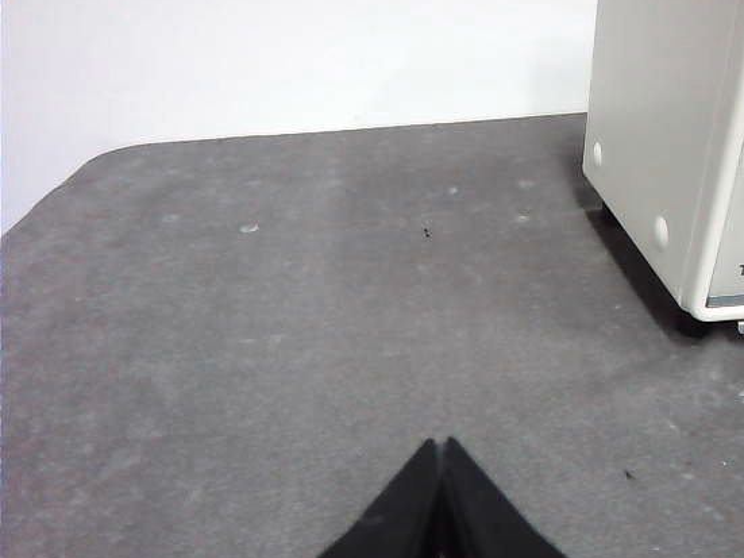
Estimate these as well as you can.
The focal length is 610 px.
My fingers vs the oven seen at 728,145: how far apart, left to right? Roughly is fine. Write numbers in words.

Right by twelve centimetres.

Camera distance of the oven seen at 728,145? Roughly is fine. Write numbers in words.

Twenty-seven centimetres.

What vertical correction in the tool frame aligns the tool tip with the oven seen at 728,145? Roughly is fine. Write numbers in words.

Up by four centimetres.

